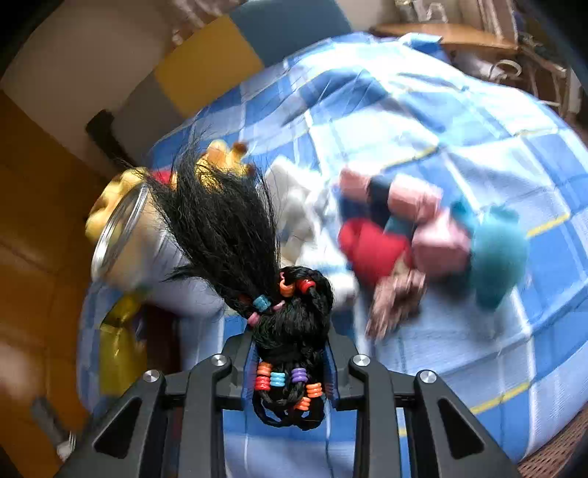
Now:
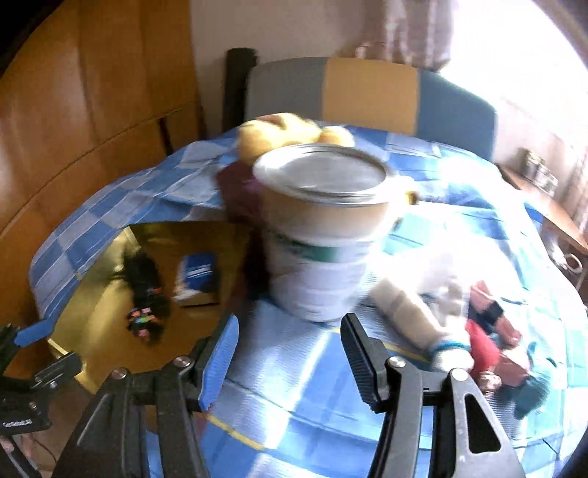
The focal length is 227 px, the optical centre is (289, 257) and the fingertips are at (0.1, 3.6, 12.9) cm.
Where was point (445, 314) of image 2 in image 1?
[300, 242]
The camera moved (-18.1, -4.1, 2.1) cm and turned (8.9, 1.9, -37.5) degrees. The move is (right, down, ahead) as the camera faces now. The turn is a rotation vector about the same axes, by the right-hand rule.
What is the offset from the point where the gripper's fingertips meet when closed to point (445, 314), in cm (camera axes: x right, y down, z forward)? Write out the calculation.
In image 1: (300, 242)
Lens distortion: too large to triangulate
Estimated depth ≈ 21.0 cm
Right of the camera ≈ 18.0 cm
Down from the camera ≈ 6.6 cm
From the fingertips = (right, down, depth) - fingertips = (18.0, 6.6, 21.0) - (0.1, 3.6, 12.9) = (17.9, 3.0, 8.1) cm
Between the fingers? no
